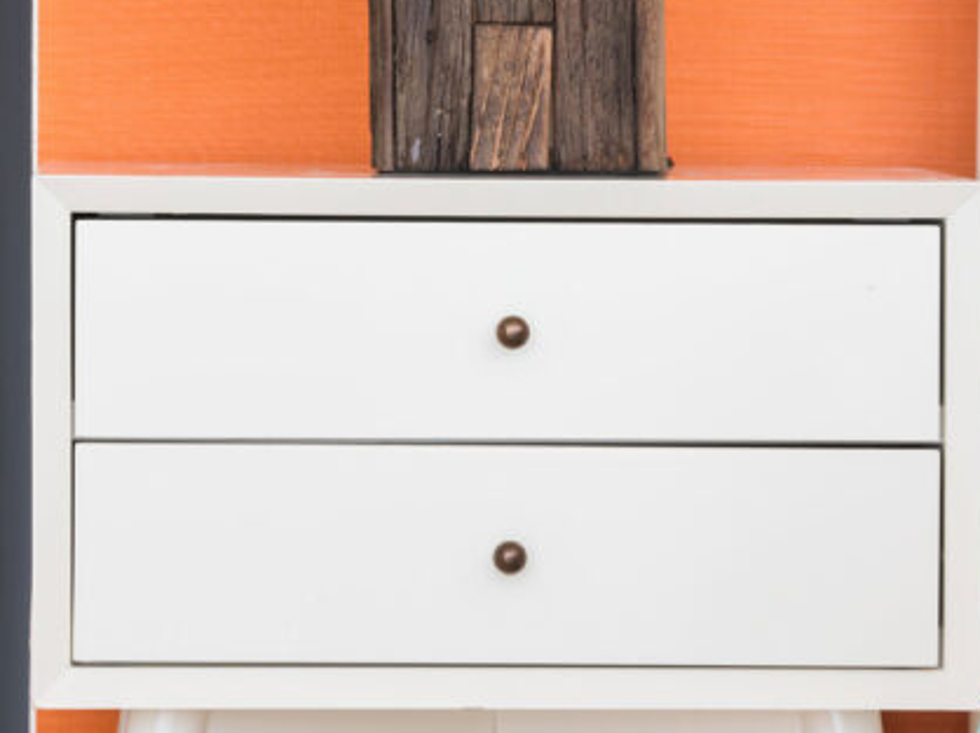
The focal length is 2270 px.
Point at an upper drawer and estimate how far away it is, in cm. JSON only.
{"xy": [448, 312], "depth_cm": 123.8}
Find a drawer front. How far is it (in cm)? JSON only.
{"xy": [446, 535], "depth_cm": 123.7}
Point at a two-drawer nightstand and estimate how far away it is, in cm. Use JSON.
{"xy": [512, 443], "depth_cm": 124.3}
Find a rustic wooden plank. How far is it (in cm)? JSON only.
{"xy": [432, 22], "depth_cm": 127.4}
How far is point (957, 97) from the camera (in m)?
1.592
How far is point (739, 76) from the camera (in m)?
1.589
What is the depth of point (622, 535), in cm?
124.1
